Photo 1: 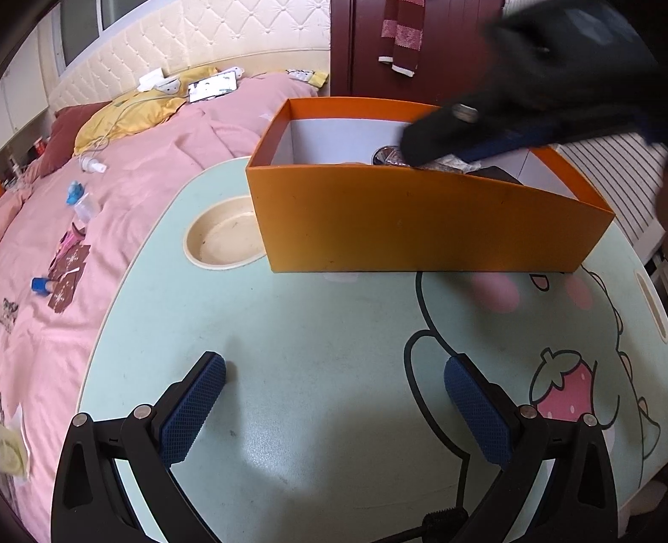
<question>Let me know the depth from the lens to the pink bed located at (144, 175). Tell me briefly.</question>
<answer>Around 333mm.</answer>
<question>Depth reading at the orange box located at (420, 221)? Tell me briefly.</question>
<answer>Roughly 112mm from the viewpoint.</answer>
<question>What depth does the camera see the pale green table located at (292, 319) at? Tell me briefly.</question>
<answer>127mm or so.</answer>
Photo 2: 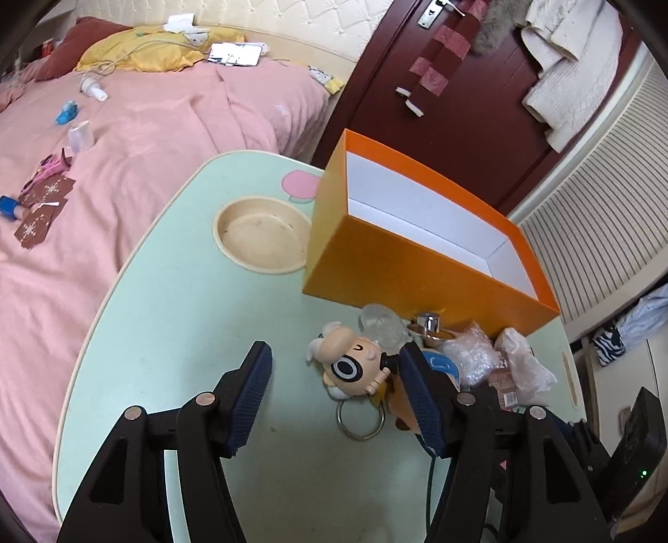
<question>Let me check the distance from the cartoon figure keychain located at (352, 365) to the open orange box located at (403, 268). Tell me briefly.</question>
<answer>I'd say 59mm.</answer>
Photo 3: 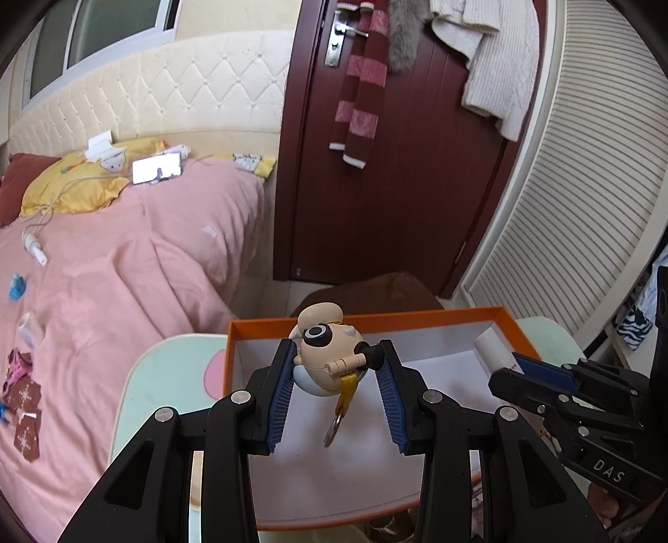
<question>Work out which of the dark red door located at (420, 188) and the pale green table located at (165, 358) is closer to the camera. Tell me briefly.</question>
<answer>The pale green table sits closer.</answer>
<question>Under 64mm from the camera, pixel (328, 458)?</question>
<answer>nope</answer>
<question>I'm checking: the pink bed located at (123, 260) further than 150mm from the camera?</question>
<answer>yep</answer>
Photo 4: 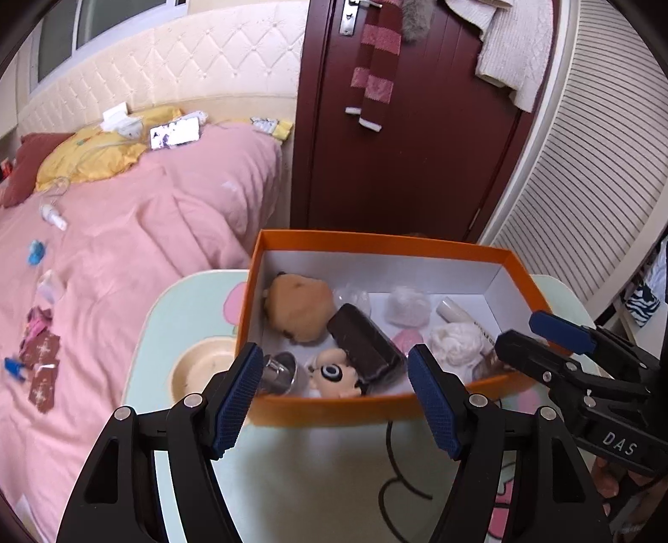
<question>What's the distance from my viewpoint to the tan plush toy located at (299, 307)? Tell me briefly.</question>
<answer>Roughly 186mm from the viewpoint.</answer>
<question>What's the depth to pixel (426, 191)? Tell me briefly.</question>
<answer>It's 890mm away.</answer>
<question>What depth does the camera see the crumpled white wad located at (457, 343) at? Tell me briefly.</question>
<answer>185mm or so.</answer>
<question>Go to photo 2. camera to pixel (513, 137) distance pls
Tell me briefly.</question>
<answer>Depth: 679mm.</answer>
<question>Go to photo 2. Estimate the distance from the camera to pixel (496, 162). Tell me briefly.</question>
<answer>It's roughly 773mm from the lens.</answer>
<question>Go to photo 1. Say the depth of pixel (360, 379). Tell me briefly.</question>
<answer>108mm or so.</answer>
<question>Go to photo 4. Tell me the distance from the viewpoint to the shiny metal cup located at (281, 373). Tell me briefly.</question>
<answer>141mm from the camera.</answer>
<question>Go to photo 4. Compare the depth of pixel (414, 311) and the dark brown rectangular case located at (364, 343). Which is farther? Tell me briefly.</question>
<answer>Pixel (414, 311).</answer>
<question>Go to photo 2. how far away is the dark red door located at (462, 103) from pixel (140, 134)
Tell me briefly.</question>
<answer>~889mm</answer>
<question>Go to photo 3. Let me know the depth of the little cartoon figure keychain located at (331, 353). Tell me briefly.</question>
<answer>Somewhere near 94mm.</answer>
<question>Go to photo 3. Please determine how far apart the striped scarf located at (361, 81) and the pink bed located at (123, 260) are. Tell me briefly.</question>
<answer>~657mm</answer>
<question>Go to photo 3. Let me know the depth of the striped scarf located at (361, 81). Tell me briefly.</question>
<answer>Roughly 538mm from the viewpoint.</answer>
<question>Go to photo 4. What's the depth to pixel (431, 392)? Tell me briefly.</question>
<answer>Approximately 82mm.</answer>
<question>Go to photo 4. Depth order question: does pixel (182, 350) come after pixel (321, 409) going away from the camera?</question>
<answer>yep</answer>
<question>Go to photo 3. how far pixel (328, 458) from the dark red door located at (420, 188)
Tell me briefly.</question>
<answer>I'd say 842mm.</answer>
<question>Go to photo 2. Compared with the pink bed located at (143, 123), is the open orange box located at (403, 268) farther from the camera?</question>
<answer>nope</answer>
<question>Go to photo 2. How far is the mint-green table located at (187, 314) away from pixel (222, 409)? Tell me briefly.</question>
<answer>I get 76mm.</answer>
